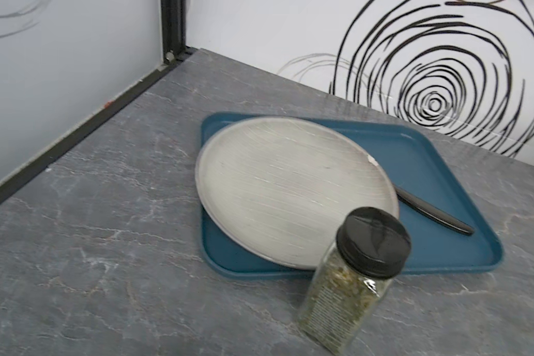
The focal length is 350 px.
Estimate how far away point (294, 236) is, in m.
0.316
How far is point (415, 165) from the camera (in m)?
0.441
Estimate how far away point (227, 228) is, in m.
0.293
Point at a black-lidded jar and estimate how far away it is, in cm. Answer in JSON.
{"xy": [364, 260], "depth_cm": 19.4}
